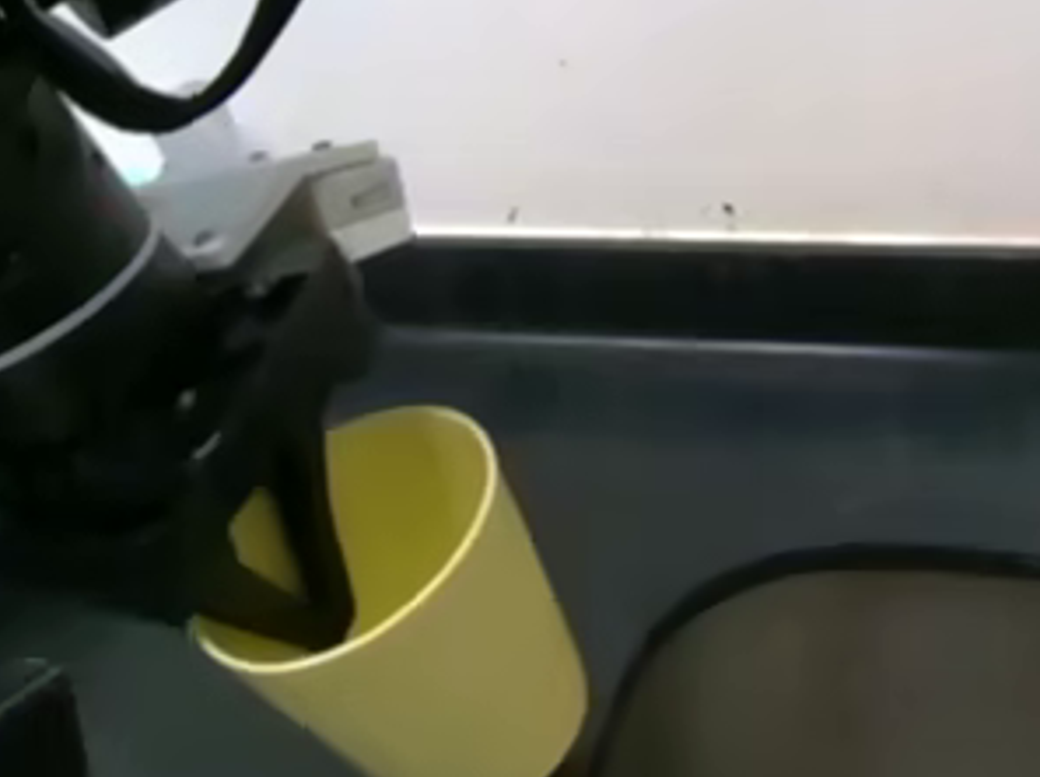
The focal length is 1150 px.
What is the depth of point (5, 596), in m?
0.390
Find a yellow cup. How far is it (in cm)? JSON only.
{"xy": [442, 698], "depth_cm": 24.7}
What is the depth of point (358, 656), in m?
0.231
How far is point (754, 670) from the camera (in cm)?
34.2
